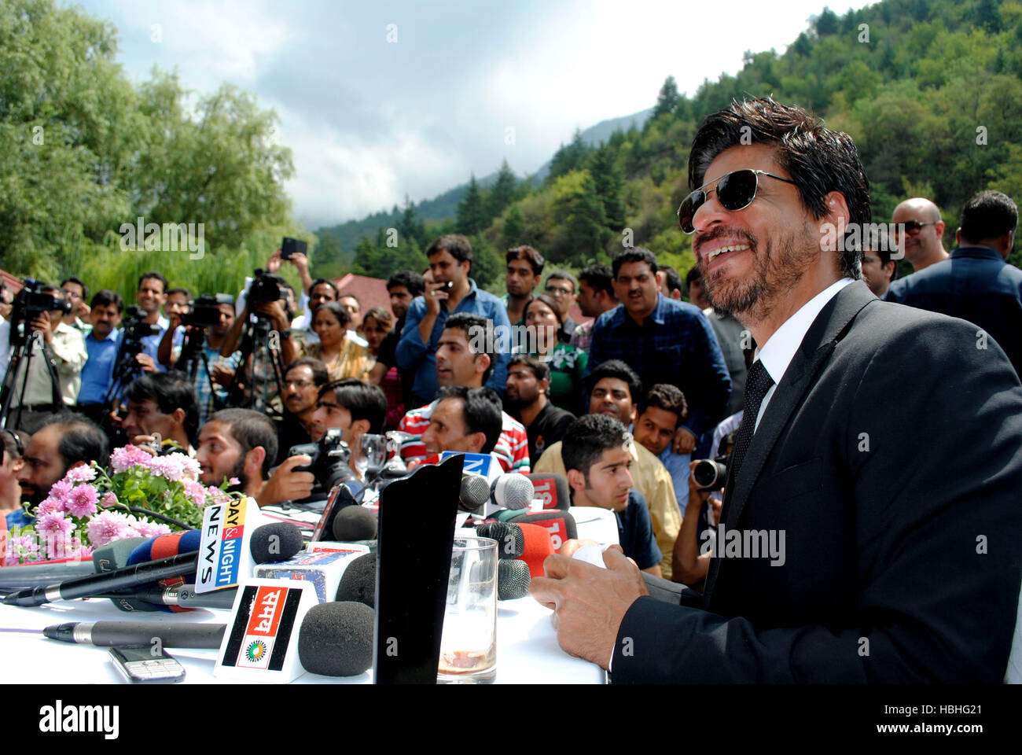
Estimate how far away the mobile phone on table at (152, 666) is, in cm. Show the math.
Edges: (114, 664), (181, 665)
Actual size across the view ≈ 11.6 cm
Size in pixels = √((181 - 114)² + (665 - 664)²) = 67 px
Focal length ≈ 700 px
Distance = focal length × actual size / size in pixels = 700 × 11.6 / 67 = 121.2 cm
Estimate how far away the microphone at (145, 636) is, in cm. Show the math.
Edges: (43, 633), (223, 636)
Actual size across the view ≈ 33.9 cm
Size in pixels = √((223 - 43)² + (636 - 633)²) = 180 px
Distance = focal length × actual size / size in pixels = 700 × 33.9 / 180 = 131.8 cm
